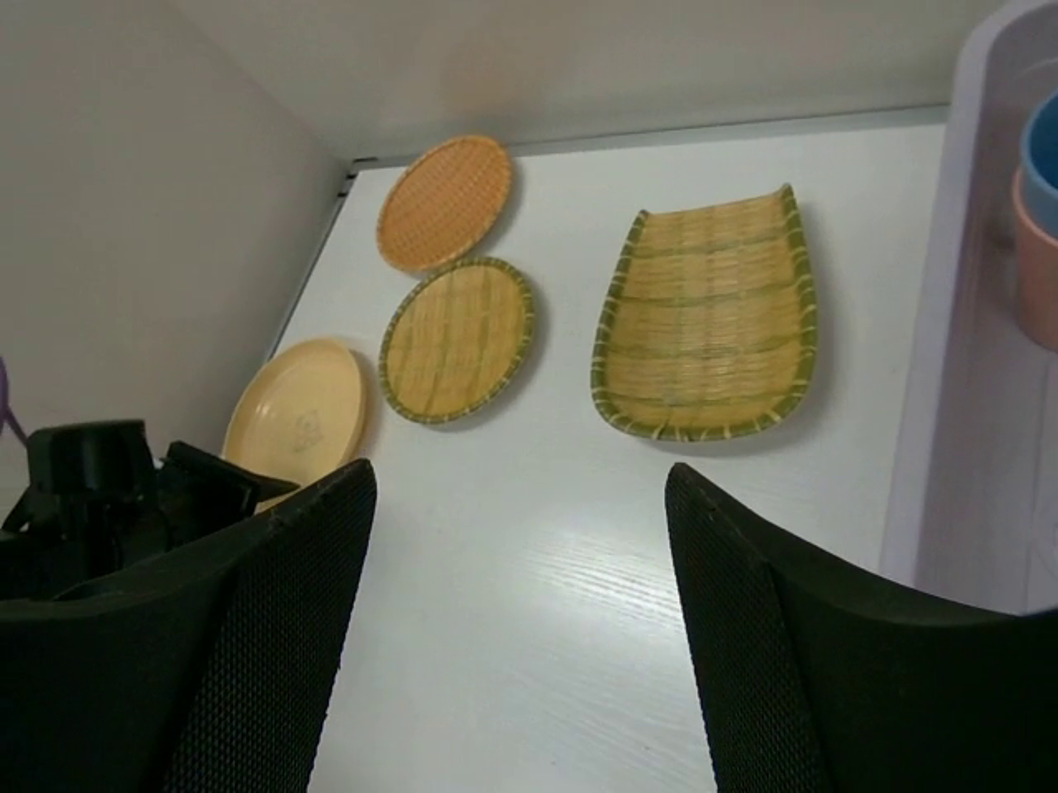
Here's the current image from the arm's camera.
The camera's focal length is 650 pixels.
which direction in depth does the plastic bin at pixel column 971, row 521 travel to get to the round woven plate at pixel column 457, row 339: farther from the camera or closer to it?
farther
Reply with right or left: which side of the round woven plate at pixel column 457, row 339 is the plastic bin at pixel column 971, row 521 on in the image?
right
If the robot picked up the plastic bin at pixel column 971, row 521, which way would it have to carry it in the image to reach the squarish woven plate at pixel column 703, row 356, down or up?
up
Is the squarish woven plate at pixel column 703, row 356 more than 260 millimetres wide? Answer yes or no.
No
